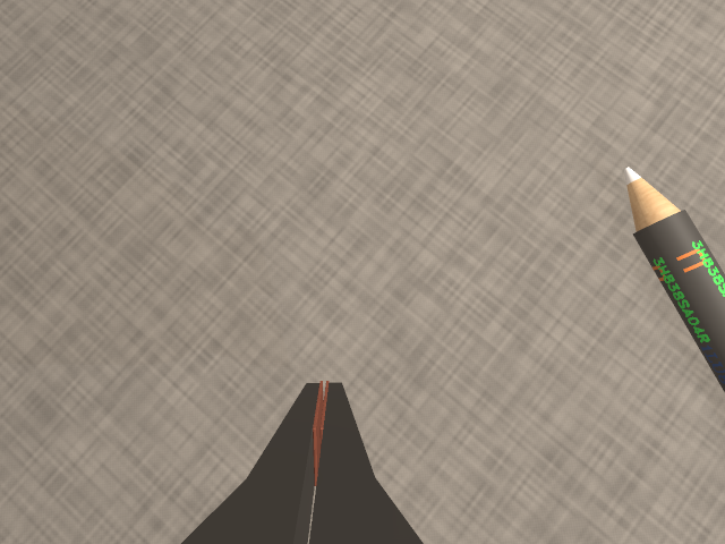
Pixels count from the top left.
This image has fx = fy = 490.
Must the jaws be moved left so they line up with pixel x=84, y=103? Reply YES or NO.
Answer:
YES
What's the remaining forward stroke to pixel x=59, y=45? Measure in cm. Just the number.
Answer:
9.2
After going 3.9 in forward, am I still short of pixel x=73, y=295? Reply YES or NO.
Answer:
NO
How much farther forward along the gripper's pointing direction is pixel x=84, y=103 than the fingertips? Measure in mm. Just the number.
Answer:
80
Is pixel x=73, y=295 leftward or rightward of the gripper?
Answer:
left
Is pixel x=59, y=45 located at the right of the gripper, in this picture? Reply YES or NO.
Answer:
NO
